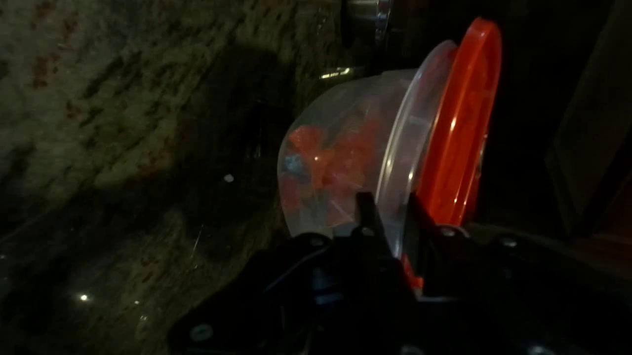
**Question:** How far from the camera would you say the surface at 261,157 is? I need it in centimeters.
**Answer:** The camera is 39.9cm from the surface at 261,157.

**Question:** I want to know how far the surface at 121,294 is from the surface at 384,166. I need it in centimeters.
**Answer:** Best guess: 19.4cm.

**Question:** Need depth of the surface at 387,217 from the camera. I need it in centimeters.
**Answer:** That's 15.8cm.

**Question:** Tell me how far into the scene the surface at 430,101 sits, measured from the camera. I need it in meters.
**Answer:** The surface at 430,101 sits about 0.161m away.

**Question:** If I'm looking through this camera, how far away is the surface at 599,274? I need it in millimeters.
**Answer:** Around 104mm.

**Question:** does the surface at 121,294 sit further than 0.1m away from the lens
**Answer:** yep

